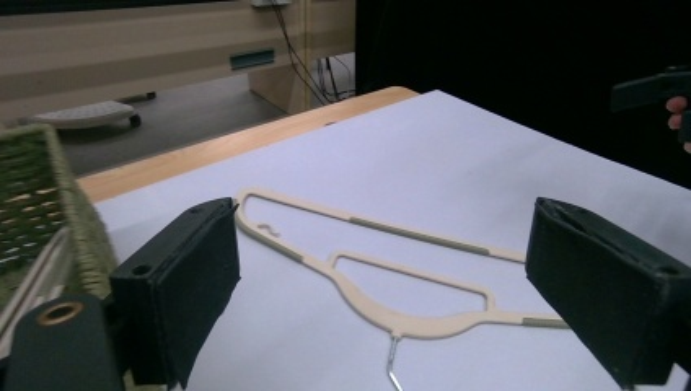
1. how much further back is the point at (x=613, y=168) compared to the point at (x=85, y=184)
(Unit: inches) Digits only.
3
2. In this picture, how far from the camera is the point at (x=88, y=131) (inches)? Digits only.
65
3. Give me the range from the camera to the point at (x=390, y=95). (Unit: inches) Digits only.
28
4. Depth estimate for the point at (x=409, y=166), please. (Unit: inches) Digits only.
19
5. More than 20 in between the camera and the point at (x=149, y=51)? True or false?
true
